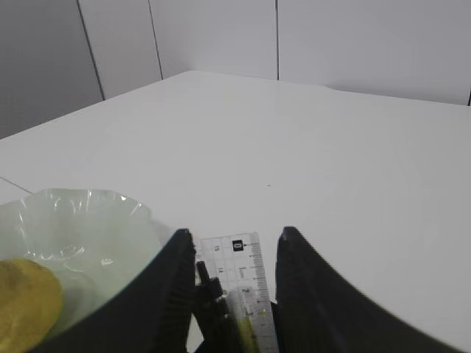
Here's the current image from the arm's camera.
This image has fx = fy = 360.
To point directly at the pear, which way does the arm need to shift in the wrist camera view, upward or downward?
a: down b: up
a: down
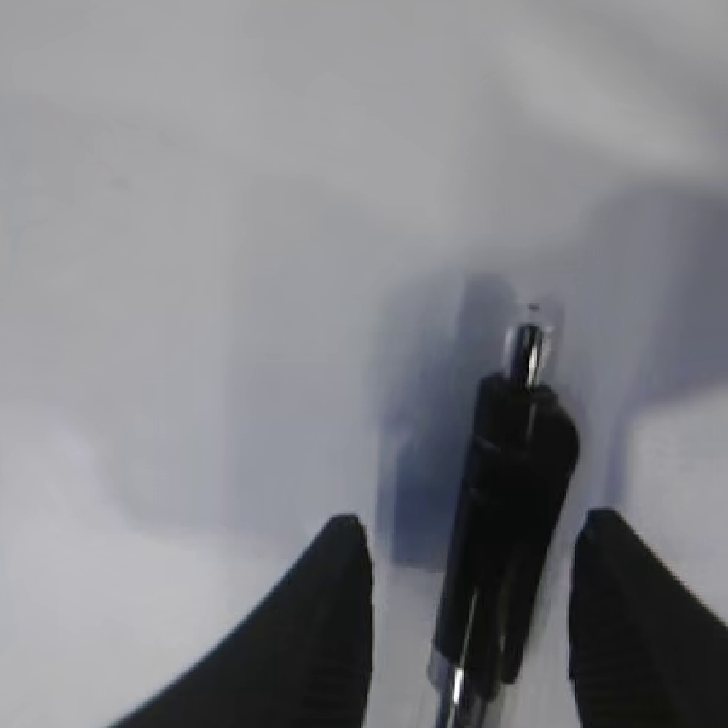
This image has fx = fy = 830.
To point directly at the pen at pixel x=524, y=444, which way does the arm need to shift in the wrist camera view, upward or downward?
a: down b: up
b: up
